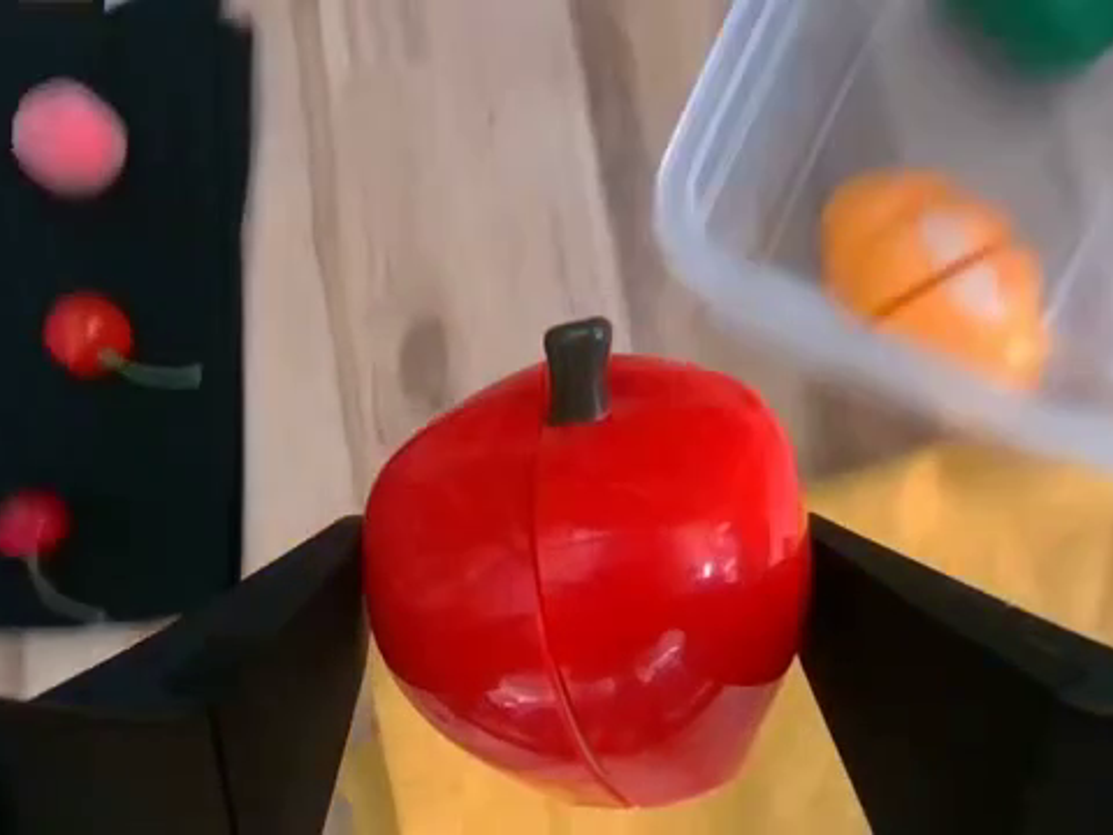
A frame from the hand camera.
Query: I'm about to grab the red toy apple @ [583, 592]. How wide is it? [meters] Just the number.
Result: 0.055
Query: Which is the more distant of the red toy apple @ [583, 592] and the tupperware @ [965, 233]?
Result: tupperware
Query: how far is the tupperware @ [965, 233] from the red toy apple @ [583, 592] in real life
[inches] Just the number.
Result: 6.3
